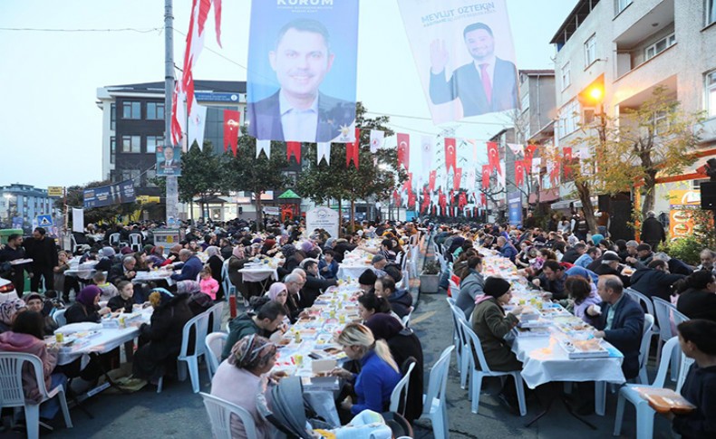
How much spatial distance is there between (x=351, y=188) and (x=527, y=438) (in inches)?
778

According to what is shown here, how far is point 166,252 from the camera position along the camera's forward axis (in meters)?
13.9

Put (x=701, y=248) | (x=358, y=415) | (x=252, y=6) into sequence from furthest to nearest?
(x=701, y=248) → (x=252, y=6) → (x=358, y=415)

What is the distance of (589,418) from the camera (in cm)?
452

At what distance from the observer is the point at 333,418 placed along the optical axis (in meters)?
3.54

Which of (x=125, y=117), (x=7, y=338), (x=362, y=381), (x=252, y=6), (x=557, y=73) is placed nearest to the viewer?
(x=362, y=381)

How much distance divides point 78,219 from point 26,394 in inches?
541

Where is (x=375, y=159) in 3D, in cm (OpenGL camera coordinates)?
(92, 312, -2444)

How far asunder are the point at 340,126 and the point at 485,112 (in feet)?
11.4

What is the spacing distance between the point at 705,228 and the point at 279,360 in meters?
12.4

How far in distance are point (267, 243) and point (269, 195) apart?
3886cm

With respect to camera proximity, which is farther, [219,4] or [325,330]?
[219,4]

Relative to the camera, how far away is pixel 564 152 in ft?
55.9

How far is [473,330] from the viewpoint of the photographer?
15.8ft

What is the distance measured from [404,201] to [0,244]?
53106 mm

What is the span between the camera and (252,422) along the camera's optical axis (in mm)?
2943

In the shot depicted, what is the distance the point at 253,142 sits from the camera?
108ft

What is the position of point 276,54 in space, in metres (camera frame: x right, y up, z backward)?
(-1.80, 3.65, -10.38)

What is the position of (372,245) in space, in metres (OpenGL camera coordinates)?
(0.43, -0.80, -14.34)

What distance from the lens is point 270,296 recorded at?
586cm

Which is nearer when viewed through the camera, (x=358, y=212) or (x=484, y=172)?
(x=484, y=172)

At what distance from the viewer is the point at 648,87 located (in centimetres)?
1769

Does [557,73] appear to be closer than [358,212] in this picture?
Yes
